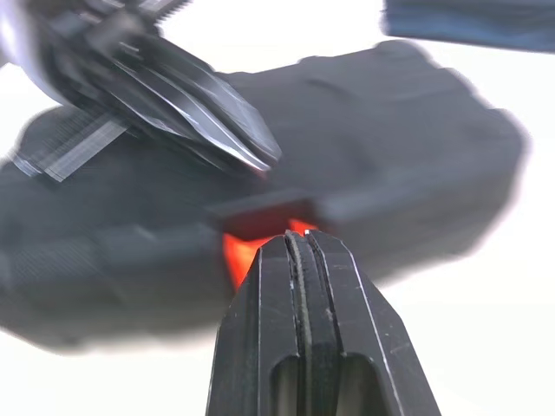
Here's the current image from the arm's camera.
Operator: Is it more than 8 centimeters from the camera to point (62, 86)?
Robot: Yes
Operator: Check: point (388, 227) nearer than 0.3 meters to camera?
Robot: Yes
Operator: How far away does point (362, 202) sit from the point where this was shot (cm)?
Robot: ~12.9 centimeters
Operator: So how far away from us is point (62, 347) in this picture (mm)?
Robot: ~151 millimeters
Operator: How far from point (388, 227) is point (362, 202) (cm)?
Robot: ~1.7 centimeters
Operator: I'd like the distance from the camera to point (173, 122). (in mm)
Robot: ~123 millimeters
